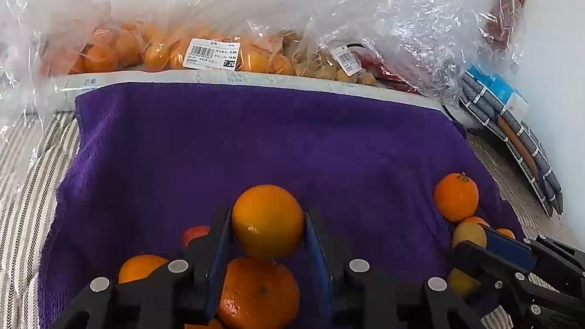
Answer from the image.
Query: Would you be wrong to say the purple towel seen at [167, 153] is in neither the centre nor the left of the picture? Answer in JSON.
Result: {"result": "yes"}
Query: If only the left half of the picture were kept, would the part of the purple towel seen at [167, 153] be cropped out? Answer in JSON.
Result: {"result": "no"}
